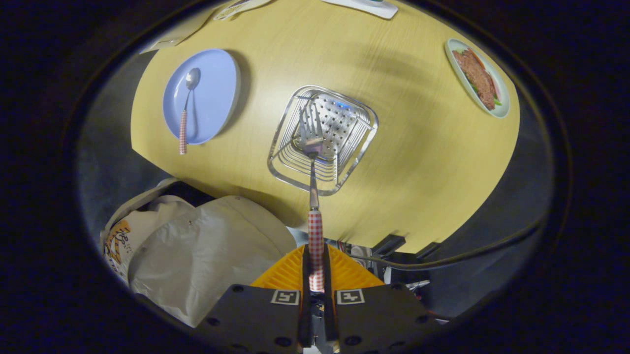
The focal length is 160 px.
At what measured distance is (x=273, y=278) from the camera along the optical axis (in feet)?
0.274

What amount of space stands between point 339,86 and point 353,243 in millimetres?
380

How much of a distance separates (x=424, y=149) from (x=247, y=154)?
299 mm

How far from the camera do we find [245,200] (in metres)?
0.306

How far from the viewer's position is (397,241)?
12.87 inches

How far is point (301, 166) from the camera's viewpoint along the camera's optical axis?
259 mm

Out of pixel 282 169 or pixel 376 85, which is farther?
pixel 282 169

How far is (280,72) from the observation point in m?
0.172

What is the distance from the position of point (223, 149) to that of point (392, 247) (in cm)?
44.3

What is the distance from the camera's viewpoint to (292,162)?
0.856 ft

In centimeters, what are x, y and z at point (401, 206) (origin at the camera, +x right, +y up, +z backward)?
(16.2, -5.1, -28.6)

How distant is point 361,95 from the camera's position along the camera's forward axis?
183mm

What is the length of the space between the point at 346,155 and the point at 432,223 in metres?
0.289

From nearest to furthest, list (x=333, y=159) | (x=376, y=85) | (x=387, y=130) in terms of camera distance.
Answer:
(x=376, y=85) < (x=387, y=130) < (x=333, y=159)

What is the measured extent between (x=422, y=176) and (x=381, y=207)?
0.342 ft

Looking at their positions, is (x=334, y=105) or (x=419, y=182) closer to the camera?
(x=334, y=105)

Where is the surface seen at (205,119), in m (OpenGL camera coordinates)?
(-0.202, 0.131, -0.214)

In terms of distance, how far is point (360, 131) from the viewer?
21.1 centimetres

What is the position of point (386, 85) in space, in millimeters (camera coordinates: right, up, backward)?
(92, 154, -167)

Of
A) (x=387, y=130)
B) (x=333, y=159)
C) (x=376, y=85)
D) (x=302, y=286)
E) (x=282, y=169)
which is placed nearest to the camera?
(x=302, y=286)

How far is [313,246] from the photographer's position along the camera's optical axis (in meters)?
0.126

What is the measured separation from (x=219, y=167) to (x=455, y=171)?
0.468 metres
